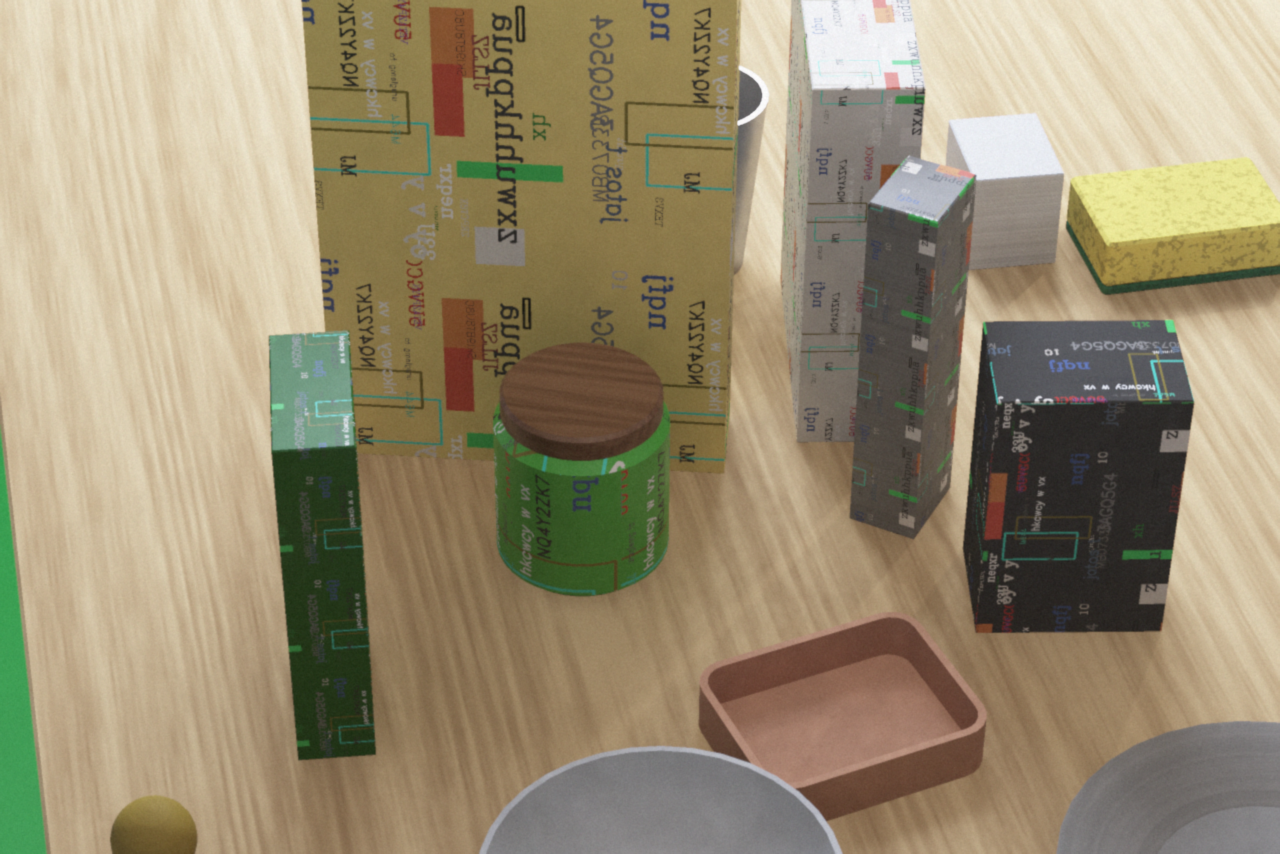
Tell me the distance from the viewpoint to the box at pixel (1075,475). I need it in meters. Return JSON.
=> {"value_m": 1.51}
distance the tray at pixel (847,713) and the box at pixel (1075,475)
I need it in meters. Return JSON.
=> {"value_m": 0.16}
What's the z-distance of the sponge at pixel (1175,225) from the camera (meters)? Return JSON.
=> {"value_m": 1.80}
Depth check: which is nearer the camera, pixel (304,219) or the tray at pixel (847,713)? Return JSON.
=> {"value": "tray at pixel (847,713)"}
